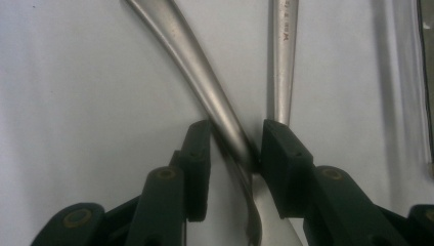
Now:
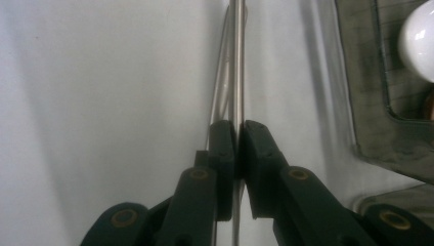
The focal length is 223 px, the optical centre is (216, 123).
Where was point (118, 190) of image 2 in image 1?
hidden
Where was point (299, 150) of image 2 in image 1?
[358, 166]
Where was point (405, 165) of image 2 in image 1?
out of view
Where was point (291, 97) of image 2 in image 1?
[352, 100]
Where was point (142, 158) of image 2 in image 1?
hidden
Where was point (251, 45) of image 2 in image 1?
[307, 33]
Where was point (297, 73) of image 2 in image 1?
[361, 70]
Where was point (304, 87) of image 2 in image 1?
[369, 88]
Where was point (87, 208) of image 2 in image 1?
hidden
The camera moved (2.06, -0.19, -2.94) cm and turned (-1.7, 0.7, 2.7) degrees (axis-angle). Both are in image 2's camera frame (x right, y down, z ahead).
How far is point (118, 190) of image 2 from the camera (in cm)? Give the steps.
In image 1: hidden, so can't triangulate
Depth ≈ 14.0 cm
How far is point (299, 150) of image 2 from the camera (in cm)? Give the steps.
In image 1: (358, 166)
Lens distortion: small
With the camera's turn undone = (358, 166) rotated by (1.7, -0.7, -2.7) degrees = (355, 152)
Disparity in x = 355 - 299 = 56 px
Pixels from centre = 355 - 216 = 139 px
Depth = (focal length × move right - pixels from centre × move ahead) / disparity = (223 × 2.06 - 139 × (-2.94)) / 56 = (459.38 - (-408.66)) / 56 = 868.04 / 56 = 15.5 cm
